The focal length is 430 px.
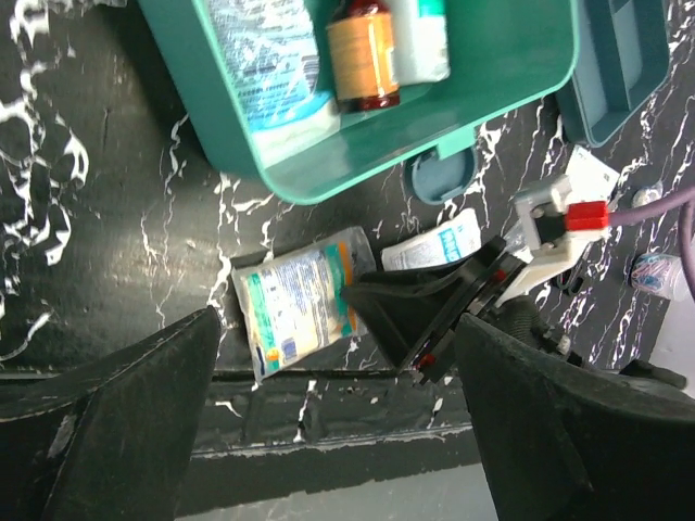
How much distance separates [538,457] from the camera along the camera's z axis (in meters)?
0.084

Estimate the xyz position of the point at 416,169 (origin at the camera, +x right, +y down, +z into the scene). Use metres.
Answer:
(0.042, -0.052, 0.235)

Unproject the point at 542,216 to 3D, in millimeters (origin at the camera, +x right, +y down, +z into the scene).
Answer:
(111, -26, 233)

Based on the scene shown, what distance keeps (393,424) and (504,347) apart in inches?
14.48

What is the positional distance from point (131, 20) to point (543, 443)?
0.292 m

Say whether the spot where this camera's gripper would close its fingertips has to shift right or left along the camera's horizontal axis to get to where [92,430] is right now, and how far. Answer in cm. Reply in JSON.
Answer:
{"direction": "left", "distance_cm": 4.2}

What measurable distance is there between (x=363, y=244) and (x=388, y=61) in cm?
14.5

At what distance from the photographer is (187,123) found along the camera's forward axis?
27.6 centimetres

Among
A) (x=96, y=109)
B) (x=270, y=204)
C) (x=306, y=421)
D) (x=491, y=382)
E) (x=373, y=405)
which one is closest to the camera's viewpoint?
(x=491, y=382)

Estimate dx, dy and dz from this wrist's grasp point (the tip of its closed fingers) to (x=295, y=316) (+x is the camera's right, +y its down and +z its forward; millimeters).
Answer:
(-31, 21, 173)

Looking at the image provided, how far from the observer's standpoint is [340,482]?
42.1cm

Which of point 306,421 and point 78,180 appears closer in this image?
point 78,180

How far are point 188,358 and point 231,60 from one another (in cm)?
20.3

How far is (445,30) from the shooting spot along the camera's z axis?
12.60 inches

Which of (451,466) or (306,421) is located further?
(451,466)

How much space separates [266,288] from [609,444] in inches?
10.42

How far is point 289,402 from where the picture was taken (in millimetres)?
369

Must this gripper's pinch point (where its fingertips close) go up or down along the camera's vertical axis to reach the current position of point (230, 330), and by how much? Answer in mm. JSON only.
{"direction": "down", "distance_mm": 32}

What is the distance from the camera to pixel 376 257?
1.229ft

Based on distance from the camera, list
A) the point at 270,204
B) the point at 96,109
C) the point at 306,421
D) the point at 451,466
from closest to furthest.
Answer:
the point at 96,109, the point at 270,204, the point at 306,421, the point at 451,466

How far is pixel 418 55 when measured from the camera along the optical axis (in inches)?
11.66

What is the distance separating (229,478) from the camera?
1.172ft

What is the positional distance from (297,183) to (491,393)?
14.7 centimetres

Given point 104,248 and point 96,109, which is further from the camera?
point 104,248

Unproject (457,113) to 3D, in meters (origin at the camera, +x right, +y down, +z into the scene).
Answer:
(0.073, -0.093, 0.263)

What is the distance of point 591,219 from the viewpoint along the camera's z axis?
0.218 m

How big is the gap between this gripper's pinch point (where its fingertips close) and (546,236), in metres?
0.148
